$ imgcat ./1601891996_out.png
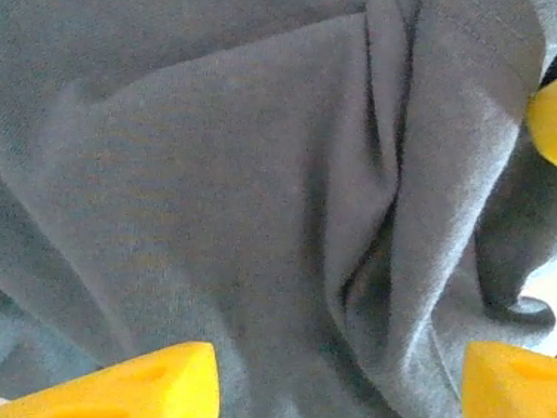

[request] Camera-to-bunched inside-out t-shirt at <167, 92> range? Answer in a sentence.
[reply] The photo places the bunched inside-out t-shirt at <167, 92> at a depth of 136 mm.
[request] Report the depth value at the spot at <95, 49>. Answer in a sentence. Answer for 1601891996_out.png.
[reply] The spot at <95, 49> has a depth from the camera of 143 mm.
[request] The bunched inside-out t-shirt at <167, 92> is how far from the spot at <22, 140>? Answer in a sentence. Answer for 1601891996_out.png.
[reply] Taking depth into account, the spot at <22, 140> and the bunched inside-out t-shirt at <167, 92> are 38 mm apart.
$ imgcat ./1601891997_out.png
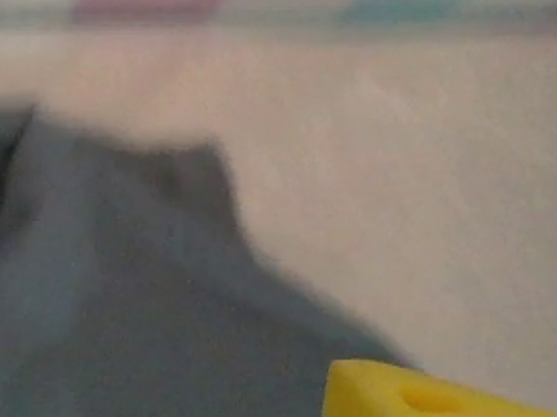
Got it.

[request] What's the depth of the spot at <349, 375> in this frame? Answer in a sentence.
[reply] The z-distance from the camera to the spot at <349, 375> is 92 mm.
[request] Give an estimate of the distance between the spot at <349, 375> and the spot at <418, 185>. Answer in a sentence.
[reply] In the real scene, the spot at <349, 375> and the spot at <418, 185> are separated by 388 mm, point to point.
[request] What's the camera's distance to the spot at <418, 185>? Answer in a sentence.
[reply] The spot at <418, 185> lies at roughly 473 mm from the camera.
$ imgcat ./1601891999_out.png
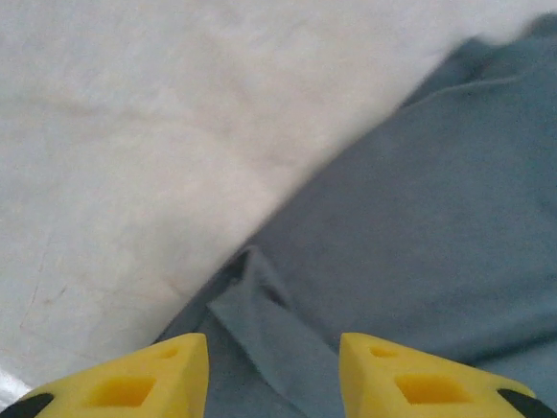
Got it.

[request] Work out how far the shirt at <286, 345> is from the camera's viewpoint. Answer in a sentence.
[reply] Measured from the camera, the shirt at <286, 345> is 189 mm away.
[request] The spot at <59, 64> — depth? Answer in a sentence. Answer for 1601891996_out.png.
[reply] The photo places the spot at <59, 64> at a depth of 143 mm.
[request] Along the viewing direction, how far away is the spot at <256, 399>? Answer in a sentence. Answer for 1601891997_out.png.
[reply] Relative to the camera, the spot at <256, 399> sits at a depth of 376 mm.
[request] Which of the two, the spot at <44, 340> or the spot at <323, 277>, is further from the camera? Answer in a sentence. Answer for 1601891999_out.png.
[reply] Between the spot at <323, 277> and the spot at <44, 340>, the one that lies farther from the camera is the spot at <323, 277>.
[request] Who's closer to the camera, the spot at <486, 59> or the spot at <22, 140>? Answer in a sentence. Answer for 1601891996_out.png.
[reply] Of the spot at <486, 59> and the spot at <22, 140>, the one in front from the camera's view is the spot at <486, 59>.
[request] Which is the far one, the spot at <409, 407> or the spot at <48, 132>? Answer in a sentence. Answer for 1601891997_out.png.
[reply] Between the spot at <409, 407> and the spot at <48, 132>, the greater distance from the camera belongs to the spot at <48, 132>.
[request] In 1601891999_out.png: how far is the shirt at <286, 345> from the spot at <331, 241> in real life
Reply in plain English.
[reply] Straight-line distance, the spot at <331, 241> to the shirt at <286, 345>: 58 mm.
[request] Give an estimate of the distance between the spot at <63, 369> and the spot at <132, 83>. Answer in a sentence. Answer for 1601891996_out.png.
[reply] A straight line from the spot at <63, 369> to the spot at <132, 83> would be 113 mm long.
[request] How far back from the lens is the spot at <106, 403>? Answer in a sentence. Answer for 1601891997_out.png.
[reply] The distance from the camera to the spot at <106, 403> is 346 mm.
